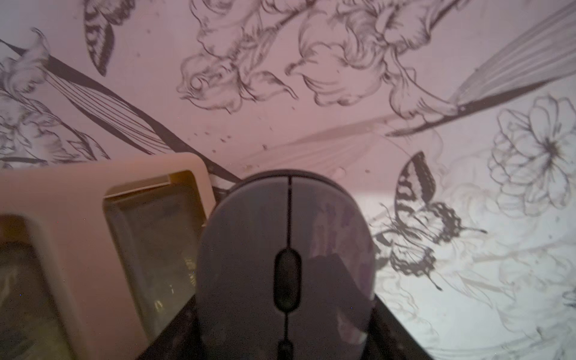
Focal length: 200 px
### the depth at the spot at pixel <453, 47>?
approximately 11.6 cm

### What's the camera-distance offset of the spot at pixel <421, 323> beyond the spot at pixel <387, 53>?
approximately 2.4 cm

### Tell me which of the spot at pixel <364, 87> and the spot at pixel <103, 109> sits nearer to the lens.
the spot at pixel <364, 87>

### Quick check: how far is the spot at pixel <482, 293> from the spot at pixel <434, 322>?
approximately 3.6 cm

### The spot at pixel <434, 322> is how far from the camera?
approximately 14.4 cm

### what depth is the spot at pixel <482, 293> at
approximately 13.6 cm

